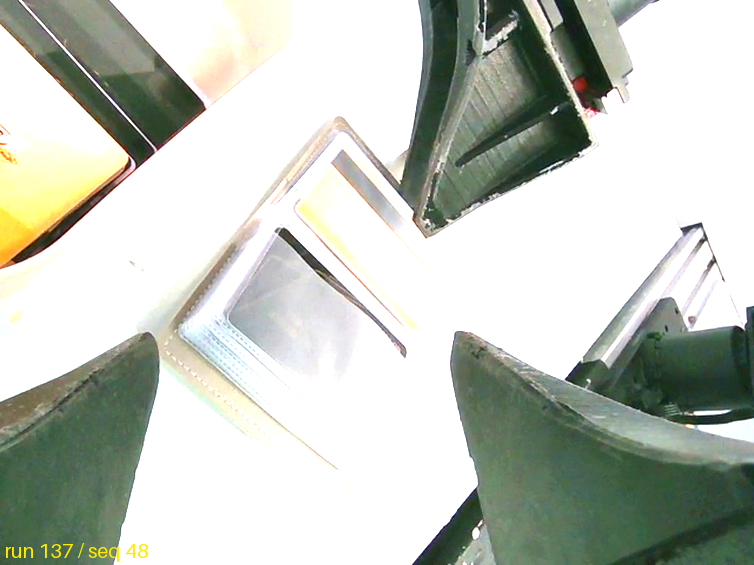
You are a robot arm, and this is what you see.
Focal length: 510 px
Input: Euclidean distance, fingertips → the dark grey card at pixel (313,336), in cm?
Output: Something like 5.2 centimeters.
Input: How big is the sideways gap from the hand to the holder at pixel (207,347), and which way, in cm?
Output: For the holder at pixel (207,347): 3.4 centimeters to the left.
